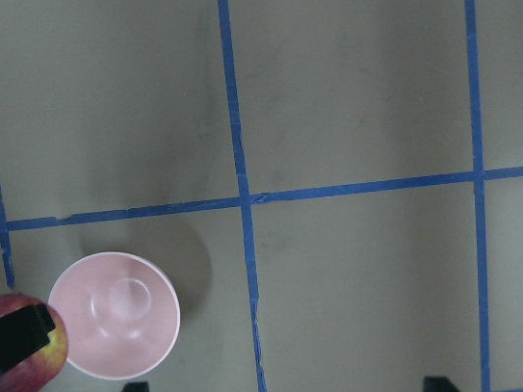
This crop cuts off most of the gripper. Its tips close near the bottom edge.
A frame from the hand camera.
Operator: Relative to my gripper, is the apple on the left or the right?
Robot: Left, I think.
Operator: Looking at this photo, what's the depth of the apple in centimetres? A rough figure will do.
Robot: 32 cm, roughly.
